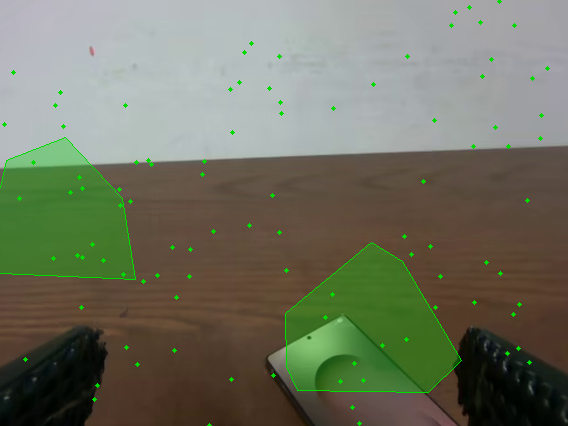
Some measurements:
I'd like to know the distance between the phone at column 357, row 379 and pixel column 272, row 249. 175 mm.
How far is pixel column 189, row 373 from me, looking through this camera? 278 mm.
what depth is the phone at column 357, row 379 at 261 mm.
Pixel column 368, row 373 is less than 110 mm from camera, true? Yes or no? No.
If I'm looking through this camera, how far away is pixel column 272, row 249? 406 mm.
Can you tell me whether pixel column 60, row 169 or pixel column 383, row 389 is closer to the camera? Pixel column 383, row 389.
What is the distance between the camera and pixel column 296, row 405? 249 mm.
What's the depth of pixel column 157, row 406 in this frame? 256 mm.
